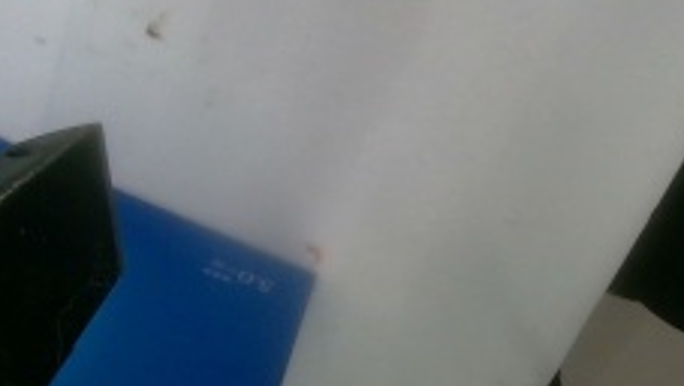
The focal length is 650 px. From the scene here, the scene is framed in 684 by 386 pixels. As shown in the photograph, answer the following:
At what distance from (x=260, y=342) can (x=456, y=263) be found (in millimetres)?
111

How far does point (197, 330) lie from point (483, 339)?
0.157 meters

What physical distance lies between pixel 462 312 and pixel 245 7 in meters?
0.191

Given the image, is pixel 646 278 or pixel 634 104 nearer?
pixel 634 104

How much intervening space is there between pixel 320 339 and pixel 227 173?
10.6 cm

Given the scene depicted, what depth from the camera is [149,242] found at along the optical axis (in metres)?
0.315

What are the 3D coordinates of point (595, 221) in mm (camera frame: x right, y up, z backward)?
(125, -14, -321)

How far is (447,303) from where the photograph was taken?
0.348 meters

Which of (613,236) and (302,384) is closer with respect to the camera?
(613,236)

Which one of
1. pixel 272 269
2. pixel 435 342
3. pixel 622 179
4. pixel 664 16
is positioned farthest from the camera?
pixel 435 342

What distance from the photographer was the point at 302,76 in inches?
12.18

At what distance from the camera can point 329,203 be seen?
33.4cm

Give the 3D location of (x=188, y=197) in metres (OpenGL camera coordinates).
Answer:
(-0.079, -0.002, -0.342)

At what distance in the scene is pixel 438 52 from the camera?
0.976ft

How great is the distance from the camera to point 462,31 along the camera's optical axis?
293 mm

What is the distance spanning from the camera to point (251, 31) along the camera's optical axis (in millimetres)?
304

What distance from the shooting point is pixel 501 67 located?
297mm

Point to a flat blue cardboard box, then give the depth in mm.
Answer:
[170,366], 255 mm
